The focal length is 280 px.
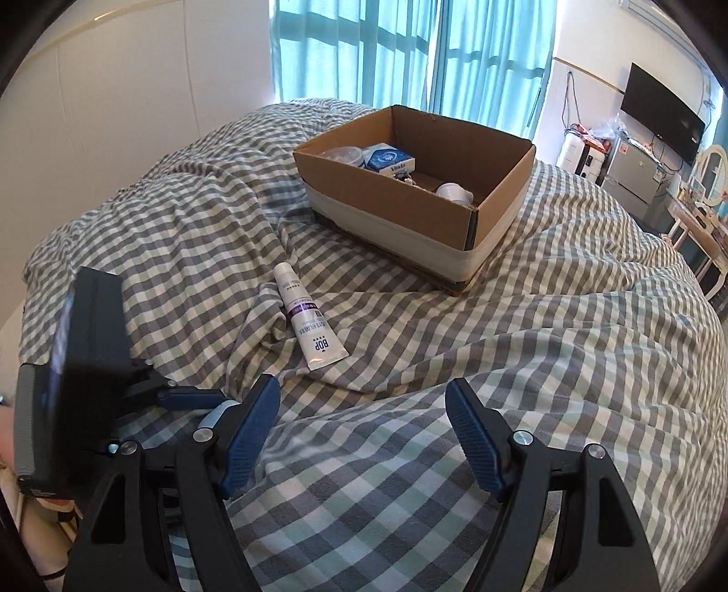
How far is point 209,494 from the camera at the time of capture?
0.160 ft

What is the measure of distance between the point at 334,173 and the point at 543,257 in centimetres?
24.9

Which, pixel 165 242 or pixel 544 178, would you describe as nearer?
pixel 165 242

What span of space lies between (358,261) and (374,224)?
0.144 ft

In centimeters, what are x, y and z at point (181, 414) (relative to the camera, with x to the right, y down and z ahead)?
(-15.0, 9.0, 18.3)

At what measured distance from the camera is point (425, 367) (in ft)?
0.639

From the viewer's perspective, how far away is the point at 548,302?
0.214 meters

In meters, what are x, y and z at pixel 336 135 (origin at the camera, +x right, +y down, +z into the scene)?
(-0.034, -0.214, 0.307)

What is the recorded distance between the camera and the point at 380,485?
9.1cm

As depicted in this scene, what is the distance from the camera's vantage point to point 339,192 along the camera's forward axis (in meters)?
0.270

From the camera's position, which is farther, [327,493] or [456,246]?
[456,246]

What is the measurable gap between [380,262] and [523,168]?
0.608 ft

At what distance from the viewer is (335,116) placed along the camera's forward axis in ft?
1.941

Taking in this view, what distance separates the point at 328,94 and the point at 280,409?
1432 mm

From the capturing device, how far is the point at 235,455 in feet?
0.220

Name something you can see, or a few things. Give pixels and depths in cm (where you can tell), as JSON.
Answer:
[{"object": "box", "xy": [410, 201], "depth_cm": 21.8}, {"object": "white wall", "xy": [114, 91]}, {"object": "tube", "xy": [310, 314], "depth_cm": 23.4}]

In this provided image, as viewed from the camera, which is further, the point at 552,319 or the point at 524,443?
the point at 552,319

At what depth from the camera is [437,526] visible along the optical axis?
7.4 centimetres
